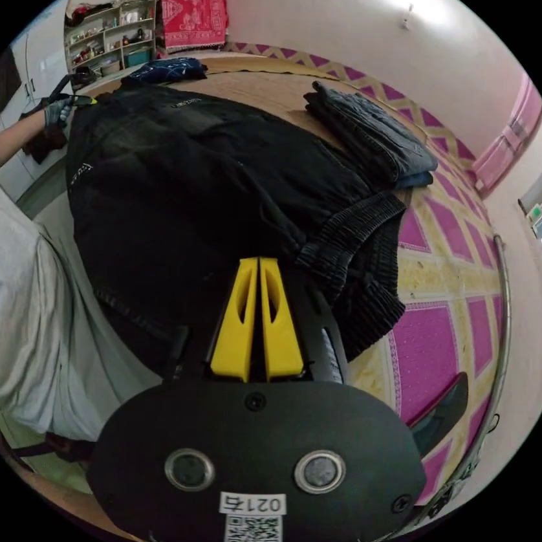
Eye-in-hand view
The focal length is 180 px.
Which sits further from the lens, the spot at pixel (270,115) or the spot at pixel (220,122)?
the spot at pixel (270,115)

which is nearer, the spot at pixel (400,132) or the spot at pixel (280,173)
the spot at pixel (280,173)

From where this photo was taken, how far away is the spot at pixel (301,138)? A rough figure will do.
about 293 millimetres

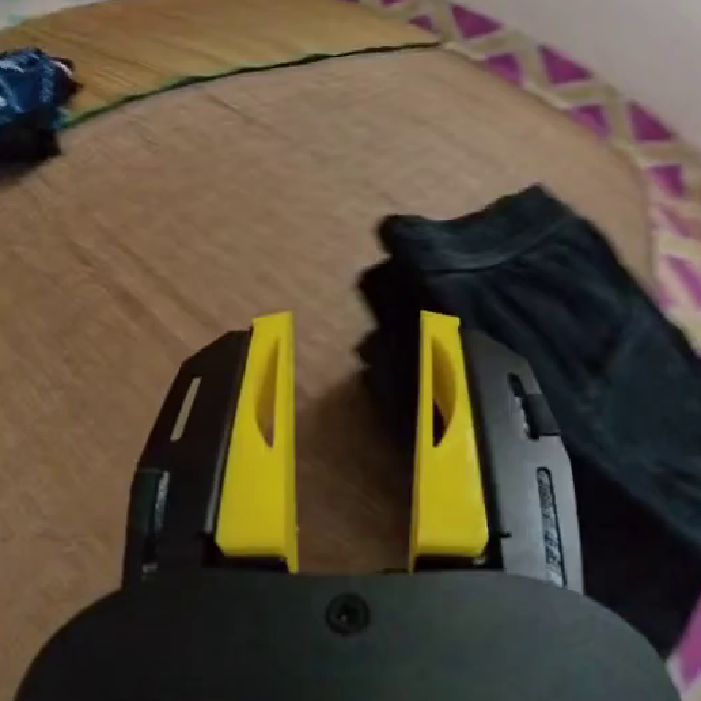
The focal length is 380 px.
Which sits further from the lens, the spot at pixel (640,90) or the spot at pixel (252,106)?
the spot at pixel (640,90)

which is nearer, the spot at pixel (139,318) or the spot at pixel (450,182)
the spot at pixel (139,318)

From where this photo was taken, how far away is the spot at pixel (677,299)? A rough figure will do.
about 634 millimetres

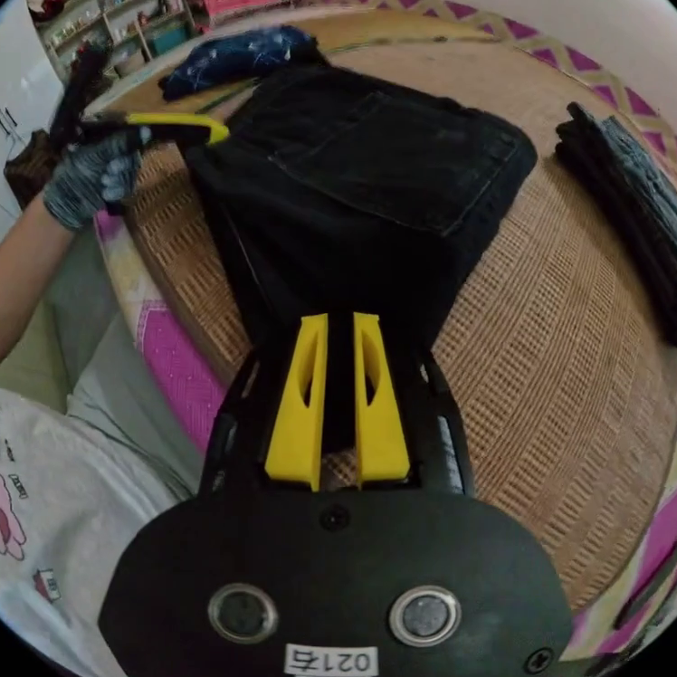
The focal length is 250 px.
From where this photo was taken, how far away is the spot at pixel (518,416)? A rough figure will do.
about 127 millimetres

